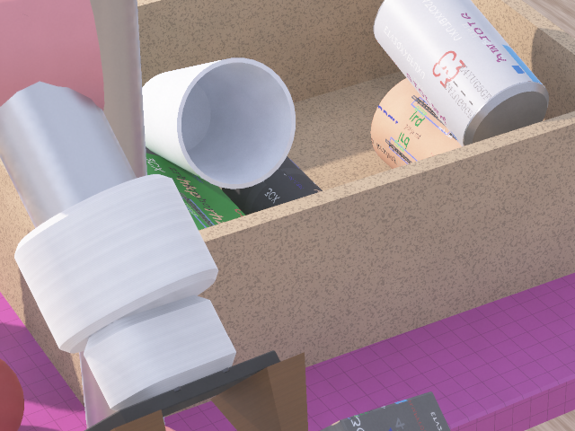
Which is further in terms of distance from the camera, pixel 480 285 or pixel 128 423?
pixel 480 285

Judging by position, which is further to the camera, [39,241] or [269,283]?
[269,283]

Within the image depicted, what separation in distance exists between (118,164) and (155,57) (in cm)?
70.4

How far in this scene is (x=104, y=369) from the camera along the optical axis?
79.1cm

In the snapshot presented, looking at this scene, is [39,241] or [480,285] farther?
[480,285]

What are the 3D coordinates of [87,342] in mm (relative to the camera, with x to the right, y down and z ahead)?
(-76, 49, 799)

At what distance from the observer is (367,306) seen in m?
1.328

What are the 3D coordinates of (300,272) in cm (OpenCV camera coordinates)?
(0.8, 3.5, 128.6)

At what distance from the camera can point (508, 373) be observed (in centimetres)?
131.8

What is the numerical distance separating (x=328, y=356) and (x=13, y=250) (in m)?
0.214

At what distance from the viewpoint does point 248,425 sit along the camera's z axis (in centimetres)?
84.6

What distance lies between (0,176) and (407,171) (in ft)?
0.843

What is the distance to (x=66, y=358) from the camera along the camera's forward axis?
1.306 meters

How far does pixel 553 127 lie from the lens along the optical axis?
1.333 metres

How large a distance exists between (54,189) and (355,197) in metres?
0.490

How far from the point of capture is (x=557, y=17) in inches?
121.33

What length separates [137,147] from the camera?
1068 mm

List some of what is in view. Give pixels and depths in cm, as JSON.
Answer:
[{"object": "can", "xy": [461, 66], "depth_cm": 135.3}]
